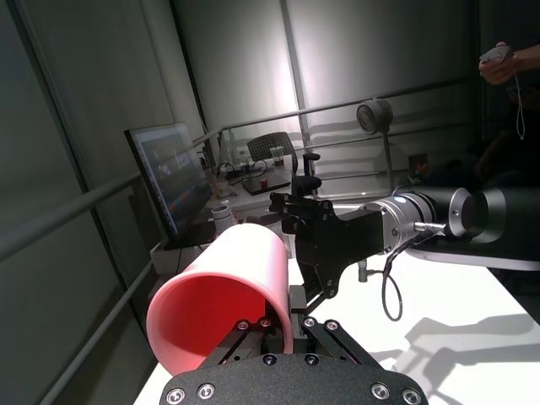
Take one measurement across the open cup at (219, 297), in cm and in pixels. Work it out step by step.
Actual size ≈ 6.6 cm
Edge pixels: (147, 311), (287, 284)
Apparent size = √((287 - 147)² + (311 - 284)²) = 143 px
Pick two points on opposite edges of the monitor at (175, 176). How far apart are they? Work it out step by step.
Actual size ≈ 34.8 cm
Edge pixels: (154, 127), (193, 219)
Apparent size = √((193 - 154)² + (219 - 127)²) = 100 px
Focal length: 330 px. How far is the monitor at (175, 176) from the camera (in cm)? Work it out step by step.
Distance = focal length · actual size / apparent size = 330 · 34.8 / 100 = 114.8 cm
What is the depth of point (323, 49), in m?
2.91
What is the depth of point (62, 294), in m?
1.04
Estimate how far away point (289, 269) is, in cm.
78.2
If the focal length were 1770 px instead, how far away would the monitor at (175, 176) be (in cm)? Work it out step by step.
Distance = focal length · actual size / apparent size = 1770 · 34.8 / 100 = 616.0 cm
